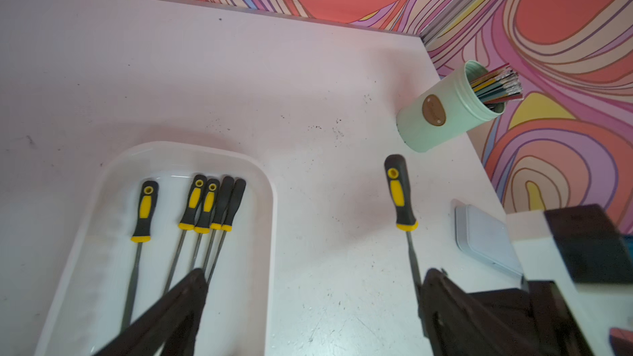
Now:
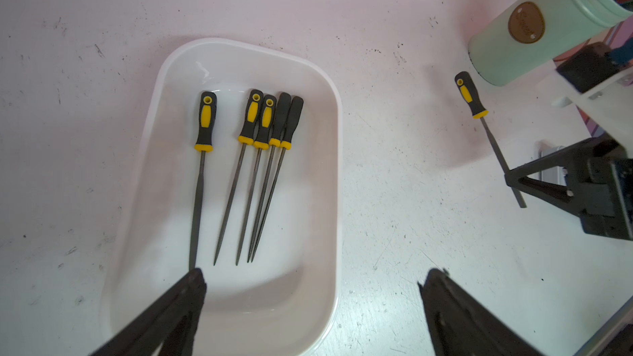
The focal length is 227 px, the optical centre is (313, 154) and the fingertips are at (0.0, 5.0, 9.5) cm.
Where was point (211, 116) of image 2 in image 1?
[151, 206]
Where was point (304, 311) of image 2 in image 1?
out of view
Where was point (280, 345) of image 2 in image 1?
out of view
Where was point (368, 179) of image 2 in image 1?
[307, 250]
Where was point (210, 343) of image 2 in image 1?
out of view
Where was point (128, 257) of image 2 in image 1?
out of view
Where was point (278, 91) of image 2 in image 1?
[222, 174]
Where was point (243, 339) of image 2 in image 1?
out of view
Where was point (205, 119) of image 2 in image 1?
[144, 210]
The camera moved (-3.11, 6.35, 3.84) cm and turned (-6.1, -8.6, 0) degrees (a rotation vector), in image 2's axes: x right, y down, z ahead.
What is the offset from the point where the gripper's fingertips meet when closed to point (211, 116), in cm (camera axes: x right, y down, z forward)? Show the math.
Match in image 1: (151, 206)
Lens distortion: small, but non-square pixels can throw off triangulation
Estimated depth: about 24.1 cm
Right of the camera: about -10.9 cm
Down from the camera: about -3.7 cm
From the fingertips = (right, down, depth) - fingertips = (-10.9, -3.7, 24.1) - (0.0, 5.0, 9.5) = (-10.9, -8.7, 14.6) cm
Between the fingers? no
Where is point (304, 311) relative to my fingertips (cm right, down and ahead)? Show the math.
Match in image 1: out of view, so can't triangulate
Estimated depth: about 21.5 cm
Right of the camera: about -0.9 cm
Down from the camera: about 14.0 cm
From the fingertips = (right, down, depth) - fingertips = (-0.9, 14.0, 21.5) - (0.0, 5.0, 9.5) = (-0.9, 9.0, 12.0) cm
Between the fingers? no
